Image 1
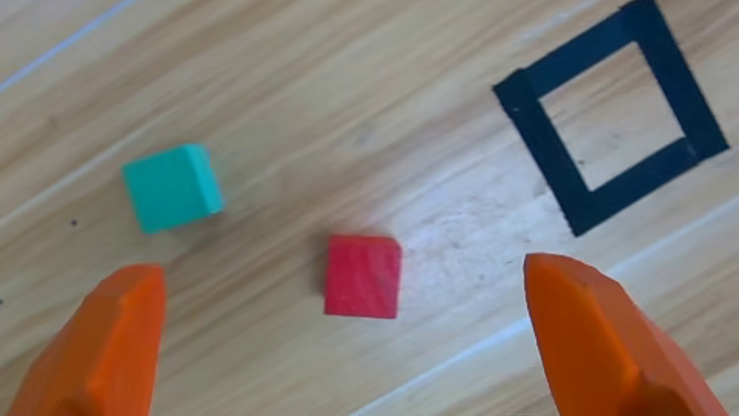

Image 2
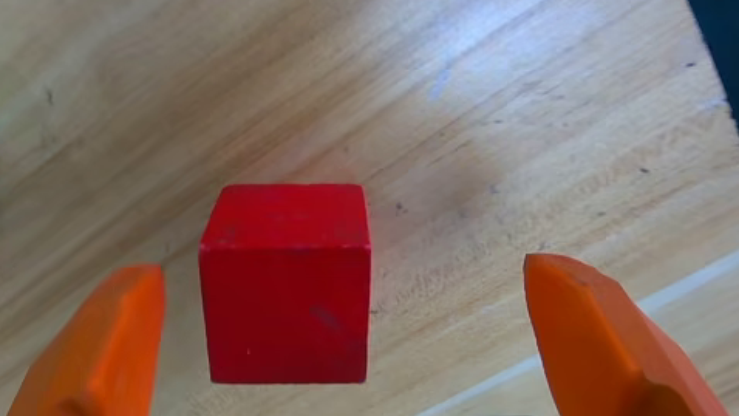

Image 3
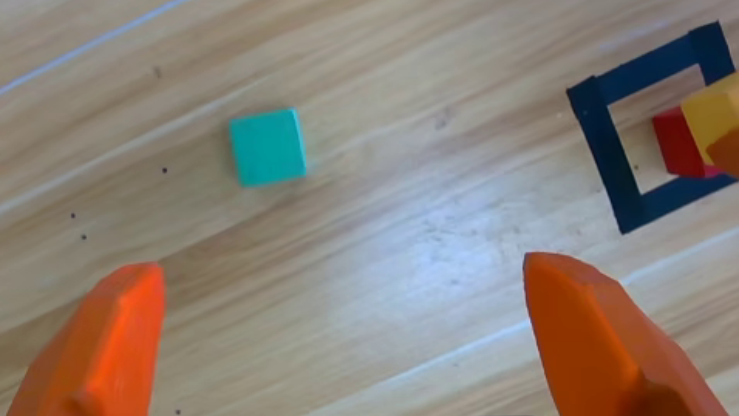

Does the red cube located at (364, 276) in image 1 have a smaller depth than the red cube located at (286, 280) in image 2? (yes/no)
no

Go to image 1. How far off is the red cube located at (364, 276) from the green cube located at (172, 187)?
11.3 cm

